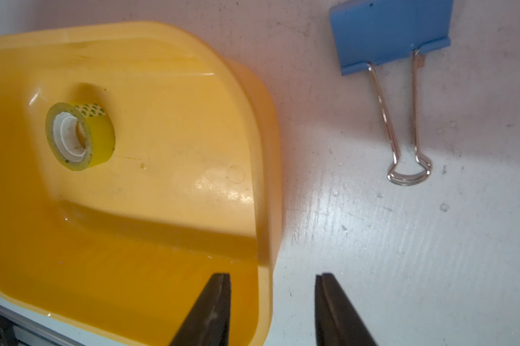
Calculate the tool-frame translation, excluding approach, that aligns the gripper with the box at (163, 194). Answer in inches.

left 3.6, down 1.2

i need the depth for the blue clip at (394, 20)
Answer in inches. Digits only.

4.4

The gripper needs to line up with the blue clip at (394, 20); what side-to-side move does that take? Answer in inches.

right 2.0

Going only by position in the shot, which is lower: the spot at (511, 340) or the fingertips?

the spot at (511, 340)

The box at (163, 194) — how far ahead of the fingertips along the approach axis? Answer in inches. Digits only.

3.8

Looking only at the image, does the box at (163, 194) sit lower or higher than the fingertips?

higher

